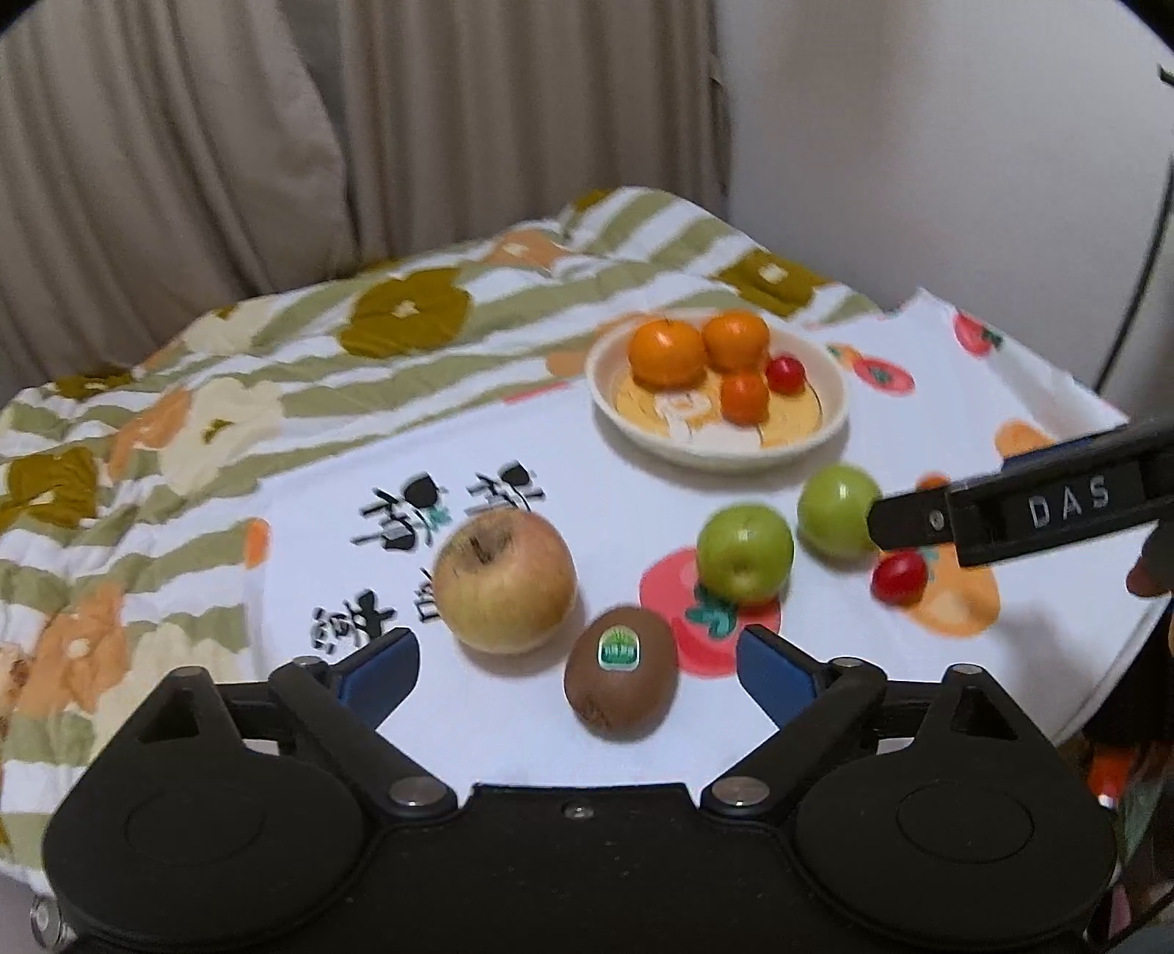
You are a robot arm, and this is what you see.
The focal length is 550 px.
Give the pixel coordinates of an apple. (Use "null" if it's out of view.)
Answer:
505,591
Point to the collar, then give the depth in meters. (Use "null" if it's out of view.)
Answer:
null
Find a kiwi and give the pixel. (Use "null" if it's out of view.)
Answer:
621,672
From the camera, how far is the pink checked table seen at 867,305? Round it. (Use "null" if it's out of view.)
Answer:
null
